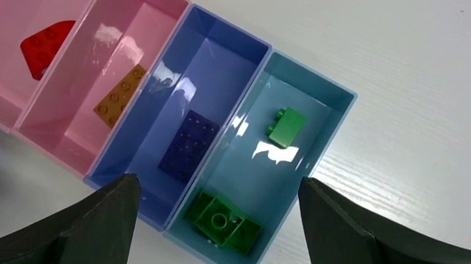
Input: Consider the end light blue bin located at 254,173. Is the orange lego located at 110,108 to its right or its left in the image?
Output: left
Input: Is the orange lego located at 110,108 down or up from the end light blue bin located at 254,173 as it appears in the image?
Output: up
